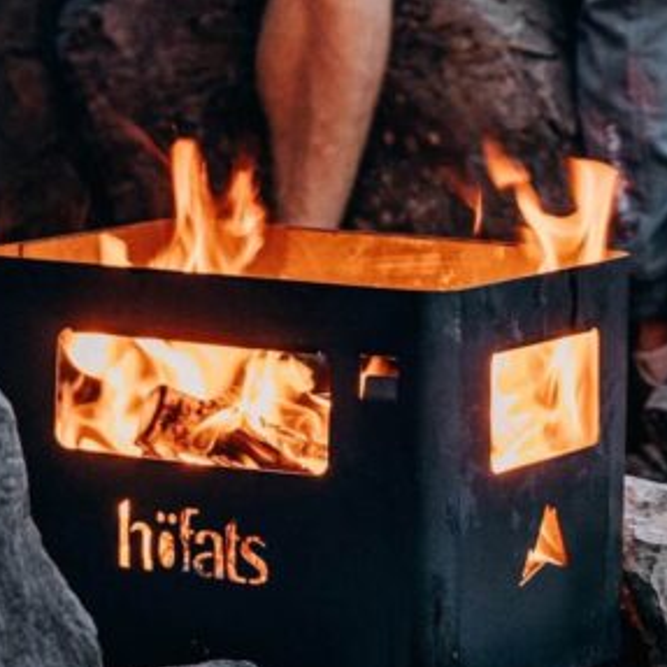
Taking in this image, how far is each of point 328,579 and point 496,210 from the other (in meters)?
1.57

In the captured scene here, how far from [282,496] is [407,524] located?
0.17 meters

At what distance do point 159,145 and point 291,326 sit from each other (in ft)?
5.62

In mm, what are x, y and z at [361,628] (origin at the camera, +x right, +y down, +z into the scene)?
(33, 351, 2548)

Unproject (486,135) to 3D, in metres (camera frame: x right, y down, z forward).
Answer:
(0.29, -0.37, 4.00)

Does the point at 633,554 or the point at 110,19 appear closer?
the point at 633,554

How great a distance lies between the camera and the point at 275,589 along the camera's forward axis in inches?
102

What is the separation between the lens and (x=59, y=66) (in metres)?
4.29

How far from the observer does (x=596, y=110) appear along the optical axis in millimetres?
3973

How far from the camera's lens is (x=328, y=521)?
2549mm

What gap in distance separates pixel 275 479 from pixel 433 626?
0.84ft

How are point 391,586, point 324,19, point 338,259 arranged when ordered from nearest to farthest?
point 391,586
point 338,259
point 324,19

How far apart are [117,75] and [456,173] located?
0.70 metres

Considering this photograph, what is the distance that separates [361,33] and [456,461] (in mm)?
1461

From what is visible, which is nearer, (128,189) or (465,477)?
(465,477)

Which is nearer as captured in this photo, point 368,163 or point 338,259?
point 338,259

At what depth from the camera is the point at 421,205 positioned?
407cm

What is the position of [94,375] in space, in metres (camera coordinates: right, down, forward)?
(-0.31, 0.05, 2.76)

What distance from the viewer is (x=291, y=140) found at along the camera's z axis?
3.89 metres

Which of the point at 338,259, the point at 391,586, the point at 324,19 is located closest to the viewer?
the point at 391,586

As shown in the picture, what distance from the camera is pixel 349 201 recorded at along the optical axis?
409 cm

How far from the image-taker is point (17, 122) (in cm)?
430

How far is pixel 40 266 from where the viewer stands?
2.70 metres
